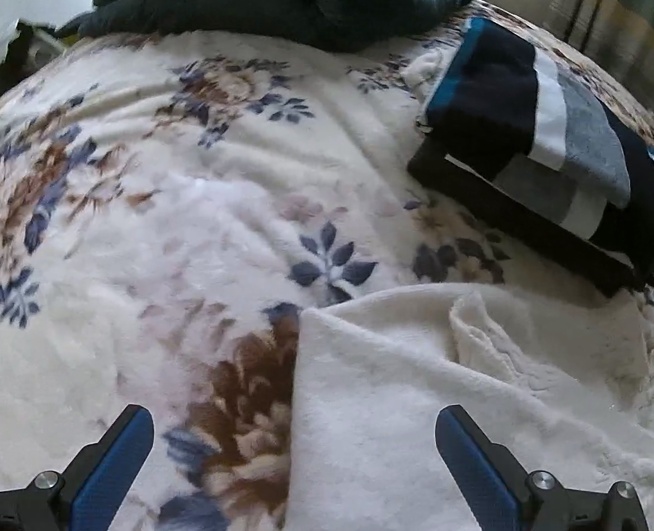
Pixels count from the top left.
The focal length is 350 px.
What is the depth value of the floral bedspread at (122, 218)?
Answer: 10.5 in
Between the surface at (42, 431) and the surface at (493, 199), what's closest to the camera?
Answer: the surface at (42, 431)
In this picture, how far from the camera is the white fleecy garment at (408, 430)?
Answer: 6.8 in
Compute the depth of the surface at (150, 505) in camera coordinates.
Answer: 5.7 in
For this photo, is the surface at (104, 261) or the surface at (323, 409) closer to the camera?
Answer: the surface at (323, 409)
